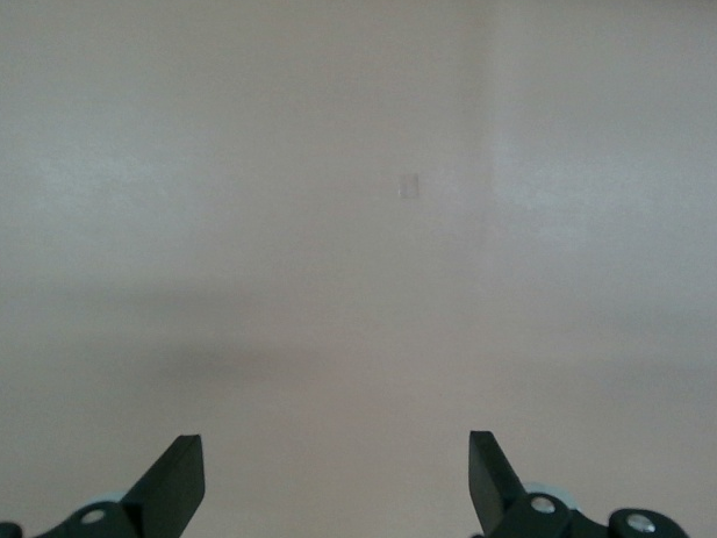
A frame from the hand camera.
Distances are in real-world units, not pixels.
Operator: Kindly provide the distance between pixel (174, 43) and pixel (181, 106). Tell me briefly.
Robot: It's about 0.072 m.
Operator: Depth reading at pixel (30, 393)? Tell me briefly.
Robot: I'd estimate 0.561 m.
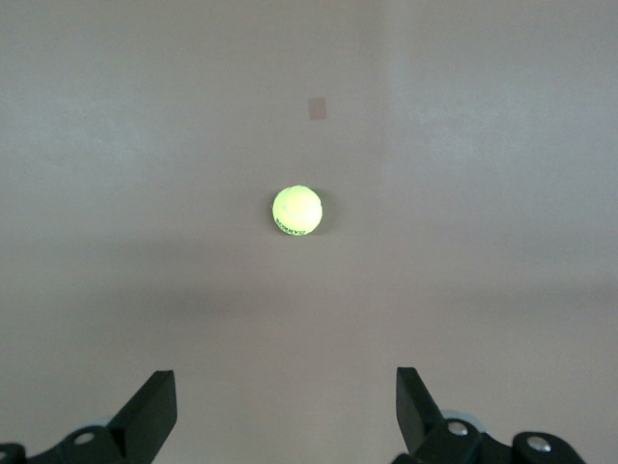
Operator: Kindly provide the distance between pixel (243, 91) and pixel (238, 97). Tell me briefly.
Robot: It's about 0.010 m.
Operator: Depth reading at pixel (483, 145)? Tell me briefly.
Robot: I'd estimate 0.531 m.
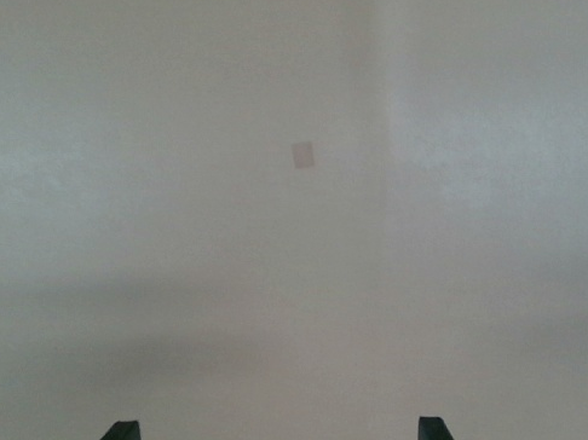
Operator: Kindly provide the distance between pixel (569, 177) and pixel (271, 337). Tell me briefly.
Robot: It's about 0.408 m.
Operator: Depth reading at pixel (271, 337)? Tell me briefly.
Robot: I'd estimate 0.565 m.
